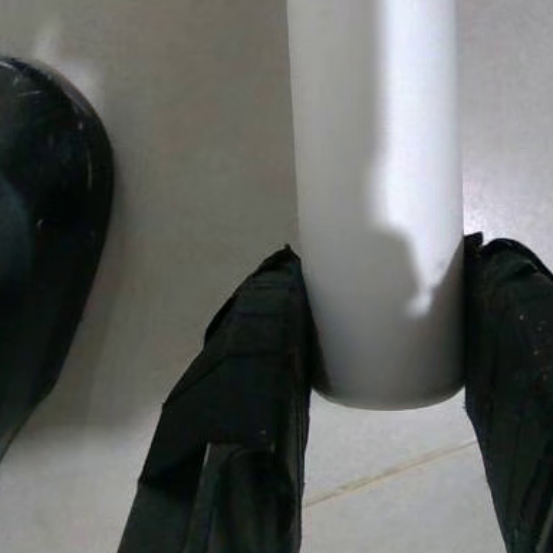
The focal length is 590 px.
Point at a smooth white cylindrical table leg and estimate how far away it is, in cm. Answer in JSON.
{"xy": [371, 132], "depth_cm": 8.2}
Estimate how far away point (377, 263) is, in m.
0.083
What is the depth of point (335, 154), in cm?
8.4
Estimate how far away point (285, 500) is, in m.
0.064
